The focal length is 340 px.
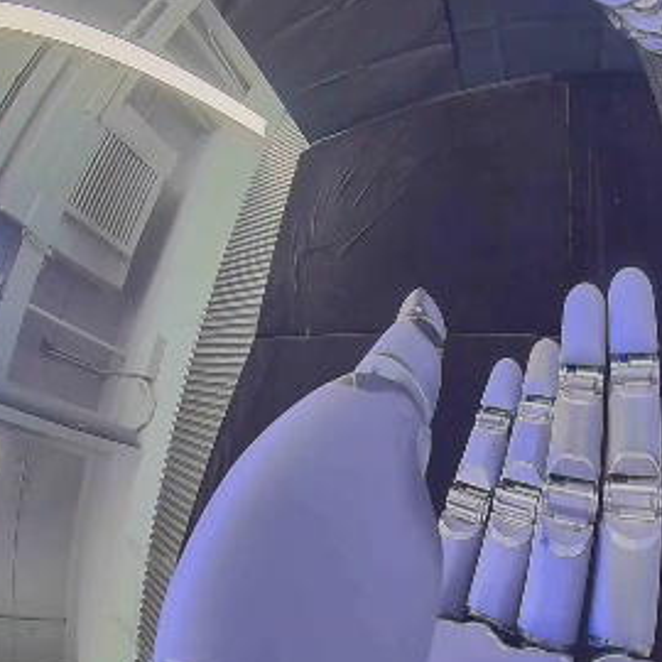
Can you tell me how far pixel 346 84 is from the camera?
116.7 cm

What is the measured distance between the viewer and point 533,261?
66.5cm

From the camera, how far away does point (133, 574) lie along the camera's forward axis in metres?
1.395

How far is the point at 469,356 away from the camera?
697 mm

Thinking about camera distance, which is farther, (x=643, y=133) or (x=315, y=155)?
(x=315, y=155)

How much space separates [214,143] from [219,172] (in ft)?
1.353

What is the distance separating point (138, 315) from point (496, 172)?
210.1 cm

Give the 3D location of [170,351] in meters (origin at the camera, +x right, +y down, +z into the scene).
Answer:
(-0.857, 0.057, 1.728)

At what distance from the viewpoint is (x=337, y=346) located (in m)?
0.961

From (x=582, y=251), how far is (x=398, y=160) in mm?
637

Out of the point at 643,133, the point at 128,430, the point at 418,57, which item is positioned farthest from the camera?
the point at 128,430

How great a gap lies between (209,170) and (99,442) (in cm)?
154.5

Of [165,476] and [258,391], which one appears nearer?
[258,391]

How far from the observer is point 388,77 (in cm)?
107.6

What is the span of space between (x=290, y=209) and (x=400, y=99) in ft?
1.797

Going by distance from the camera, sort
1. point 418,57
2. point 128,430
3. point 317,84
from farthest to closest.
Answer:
point 128,430, point 317,84, point 418,57

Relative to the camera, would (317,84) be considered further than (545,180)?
Yes

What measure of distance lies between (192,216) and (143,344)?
0.695 m

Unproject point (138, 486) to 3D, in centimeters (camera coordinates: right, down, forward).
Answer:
(-103.6, 58.7, 156.1)

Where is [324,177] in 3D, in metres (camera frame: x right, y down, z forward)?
(-0.035, -0.482, 1.310)

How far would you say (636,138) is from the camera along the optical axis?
0.584 m

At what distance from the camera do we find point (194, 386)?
1452 millimetres

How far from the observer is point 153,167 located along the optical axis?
2.166m
